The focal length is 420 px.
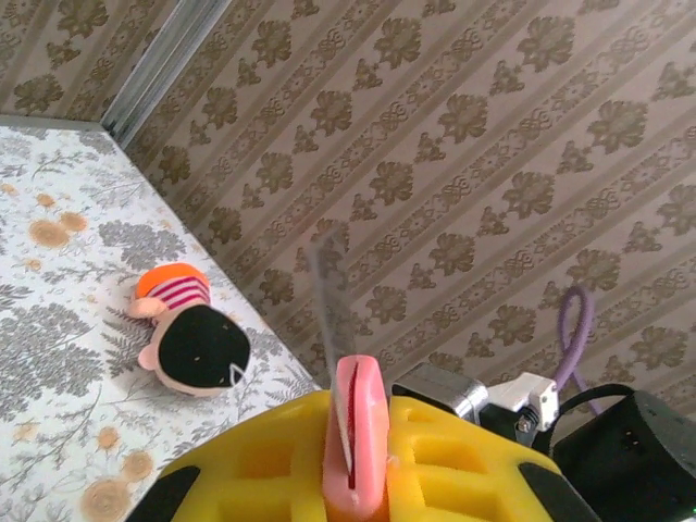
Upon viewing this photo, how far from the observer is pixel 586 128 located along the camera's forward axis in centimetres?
55.4

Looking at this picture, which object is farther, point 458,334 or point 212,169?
point 212,169

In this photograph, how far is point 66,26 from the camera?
21.45 inches

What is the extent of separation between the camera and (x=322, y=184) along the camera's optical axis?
2.216 ft

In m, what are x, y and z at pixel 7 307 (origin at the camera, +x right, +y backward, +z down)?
(-0.335, -0.407, 0.044)

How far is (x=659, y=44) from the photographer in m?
0.512

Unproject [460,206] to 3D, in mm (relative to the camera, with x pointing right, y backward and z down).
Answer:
(160, -623, -82)

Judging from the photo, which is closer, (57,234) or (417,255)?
(57,234)

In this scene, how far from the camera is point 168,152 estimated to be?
0.745m

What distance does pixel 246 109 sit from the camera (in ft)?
2.244

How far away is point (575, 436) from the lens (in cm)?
24.3

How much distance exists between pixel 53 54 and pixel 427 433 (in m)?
0.712

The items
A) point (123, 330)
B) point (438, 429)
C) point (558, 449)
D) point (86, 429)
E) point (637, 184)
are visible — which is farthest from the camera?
point (637, 184)

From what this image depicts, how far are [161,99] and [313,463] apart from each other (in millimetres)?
797

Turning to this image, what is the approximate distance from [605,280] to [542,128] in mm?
228

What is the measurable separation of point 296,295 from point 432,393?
1.845 ft

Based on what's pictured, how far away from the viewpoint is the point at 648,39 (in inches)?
20.22

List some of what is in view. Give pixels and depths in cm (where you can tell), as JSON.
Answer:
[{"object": "small plush toy", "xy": [184, 337], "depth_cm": 44.5}, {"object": "pink utility knife", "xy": [357, 434], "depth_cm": 6.2}, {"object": "thin blade", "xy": [328, 288]}]
